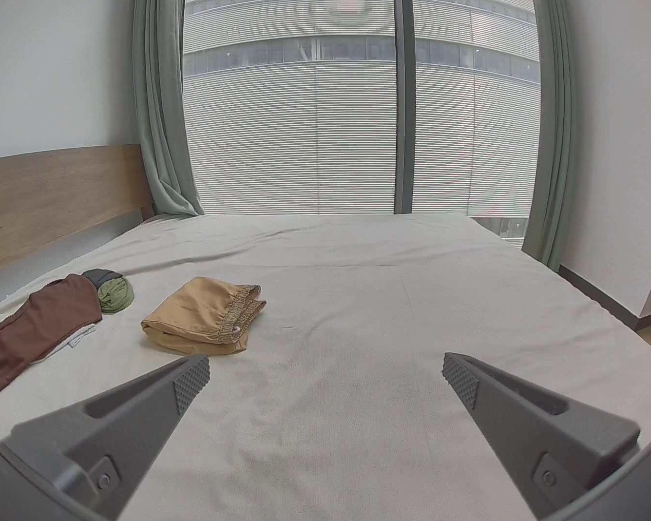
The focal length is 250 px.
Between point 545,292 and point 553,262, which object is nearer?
point 545,292

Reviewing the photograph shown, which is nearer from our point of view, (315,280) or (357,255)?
(315,280)

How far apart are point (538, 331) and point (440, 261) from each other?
1.323 ft

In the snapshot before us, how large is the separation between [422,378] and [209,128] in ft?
5.251

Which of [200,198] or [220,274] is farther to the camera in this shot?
[200,198]

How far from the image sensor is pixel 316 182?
57.65 inches

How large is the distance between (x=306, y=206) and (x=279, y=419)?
1.297 metres

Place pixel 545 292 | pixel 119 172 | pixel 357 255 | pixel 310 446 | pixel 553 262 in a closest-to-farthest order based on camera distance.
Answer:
pixel 310 446, pixel 545 292, pixel 357 255, pixel 119 172, pixel 553 262

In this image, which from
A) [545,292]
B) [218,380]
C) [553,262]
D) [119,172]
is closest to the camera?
[218,380]

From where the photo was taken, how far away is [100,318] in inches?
20.66

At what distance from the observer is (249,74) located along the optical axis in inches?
47.98

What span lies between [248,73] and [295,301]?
138.8cm

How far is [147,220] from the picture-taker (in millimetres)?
1329

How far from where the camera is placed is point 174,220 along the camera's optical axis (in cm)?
133.2

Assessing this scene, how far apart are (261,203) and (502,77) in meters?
1.727

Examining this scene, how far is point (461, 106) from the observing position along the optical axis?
121.2cm

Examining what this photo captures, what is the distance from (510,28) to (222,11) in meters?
1.879

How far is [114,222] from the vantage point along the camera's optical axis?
1.120 meters

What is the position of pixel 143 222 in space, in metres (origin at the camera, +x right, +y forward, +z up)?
(-1.082, 1.284, 0.200)

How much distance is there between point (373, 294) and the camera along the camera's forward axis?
65.8 cm

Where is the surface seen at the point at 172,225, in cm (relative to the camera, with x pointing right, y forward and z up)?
(-84.8, 125.6, 17.7)

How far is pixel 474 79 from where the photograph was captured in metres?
1.142

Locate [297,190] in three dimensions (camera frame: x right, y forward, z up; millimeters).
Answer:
(-170, 1477, 420)
